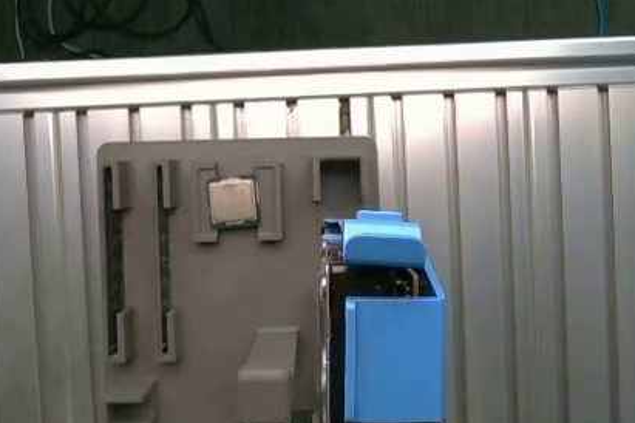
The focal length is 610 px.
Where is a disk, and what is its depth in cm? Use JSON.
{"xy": [391, 335], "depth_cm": 11.9}
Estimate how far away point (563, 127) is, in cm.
47.1
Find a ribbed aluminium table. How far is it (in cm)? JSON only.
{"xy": [615, 289], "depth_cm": 47.4}
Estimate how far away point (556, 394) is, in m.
0.47
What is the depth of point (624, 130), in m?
0.47
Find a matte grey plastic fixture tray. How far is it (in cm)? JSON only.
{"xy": [230, 304], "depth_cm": 46.0}
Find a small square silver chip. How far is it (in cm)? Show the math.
Pixel: (230, 203)
Edges: (209, 202), (257, 202)
Apparent size = 257 - 209 = 48 px
True size ≈ 3.5 cm
Distance from the camera = focal length * true size / apparent size = 610 * 3.5 / 48 = 44.5 cm
